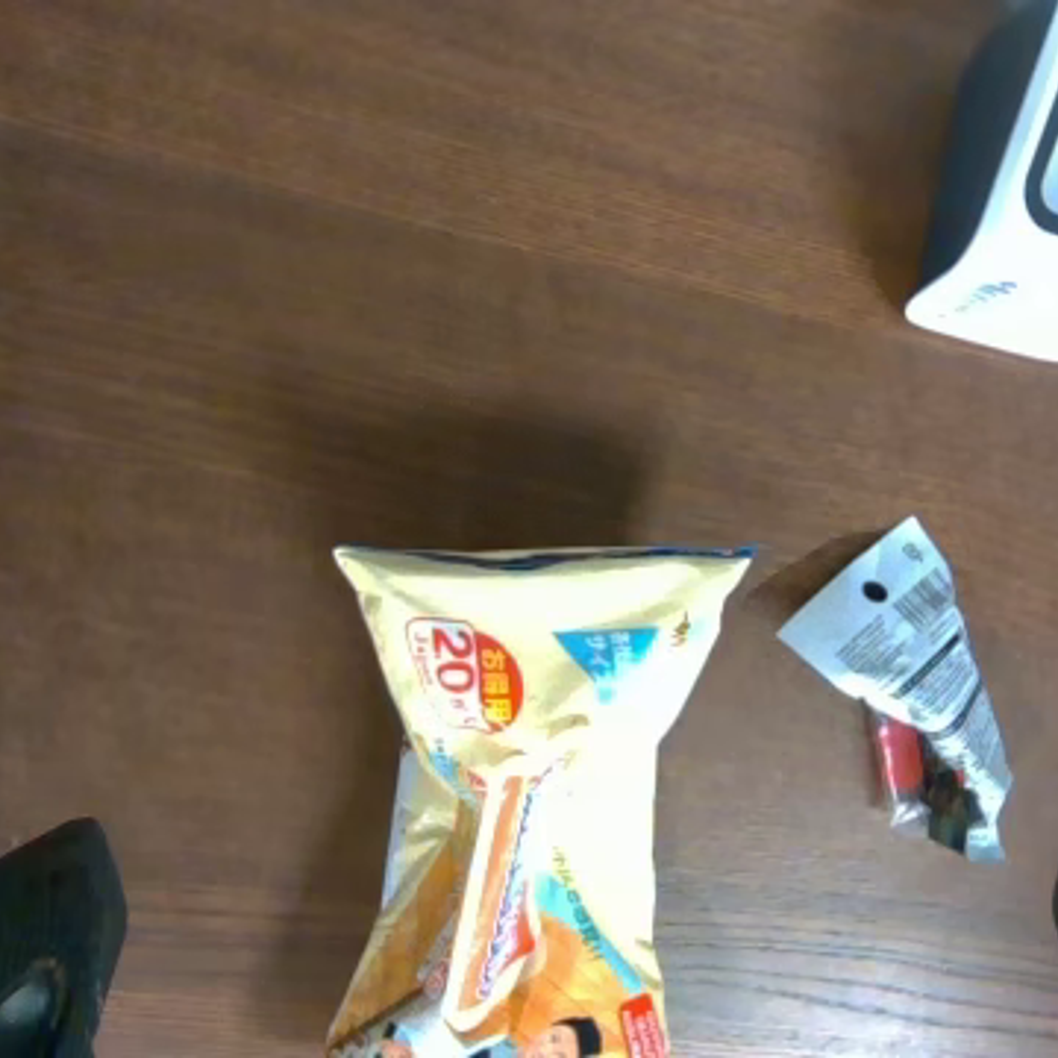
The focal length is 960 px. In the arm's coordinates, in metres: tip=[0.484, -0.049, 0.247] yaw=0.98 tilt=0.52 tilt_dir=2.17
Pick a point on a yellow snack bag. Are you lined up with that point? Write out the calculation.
Yellow snack bag: at (545, 645)
Going straight down, the gripper lands at: (460, 662)
Error right in the picture ≈ 0.026 m
Error up in the picture ≈ 0.004 m
Picture right, in the arm's axes = (cos(yaw), sin(yaw)) = (cos(0.98), sin(0.98)) = (0.557, 0.830)
Picture up, in the arm's axes = (-sin(yaw), cos(yaw)) = (-0.830, 0.557)
Move = error right × picture right + error up × picture up = 0.026 × (0.557, 0.830) + 0.004 × (-0.830, 0.557) = (0.011, 0.024) m
New position = tip + move = (0.484, -0.049) + (0.011, 0.024) = (0.495, -0.025) m
Distance to move = √(0.011² + 0.024²) = 0.026 m
Lined up (within 0.02 m)? 0.026 ≥ 0.02, so no
